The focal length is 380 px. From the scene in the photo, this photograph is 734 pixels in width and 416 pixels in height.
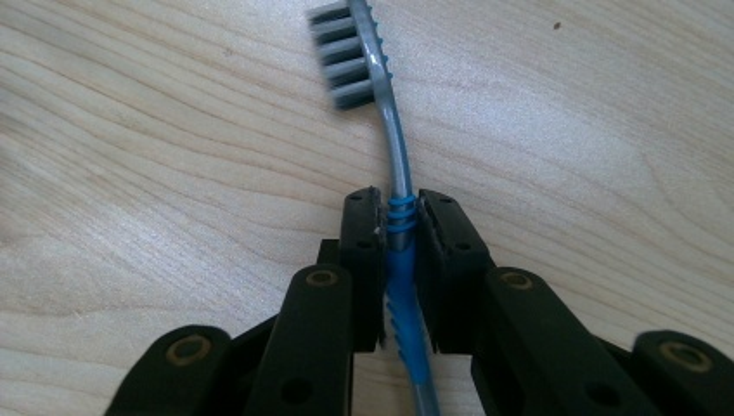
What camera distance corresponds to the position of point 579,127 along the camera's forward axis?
11.1 centimetres

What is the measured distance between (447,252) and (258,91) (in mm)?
73

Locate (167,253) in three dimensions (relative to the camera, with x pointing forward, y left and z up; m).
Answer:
(0.112, 0.059, -0.014)

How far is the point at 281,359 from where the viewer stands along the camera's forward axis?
52 millimetres

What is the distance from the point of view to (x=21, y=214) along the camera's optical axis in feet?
0.363

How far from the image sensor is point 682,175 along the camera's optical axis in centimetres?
11.2

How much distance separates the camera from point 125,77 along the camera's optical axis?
0.357 feet

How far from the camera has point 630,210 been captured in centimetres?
11.3

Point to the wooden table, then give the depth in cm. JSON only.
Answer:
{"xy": [158, 174], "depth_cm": 11.0}

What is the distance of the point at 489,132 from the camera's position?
11.1 centimetres

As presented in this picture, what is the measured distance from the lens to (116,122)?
109mm

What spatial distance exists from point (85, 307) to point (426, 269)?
0.103 meters

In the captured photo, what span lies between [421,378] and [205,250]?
7.2 cm

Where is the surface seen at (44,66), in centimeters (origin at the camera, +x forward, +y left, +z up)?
(10.8, 9.3, 4.1)

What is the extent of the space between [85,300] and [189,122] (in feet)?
0.204
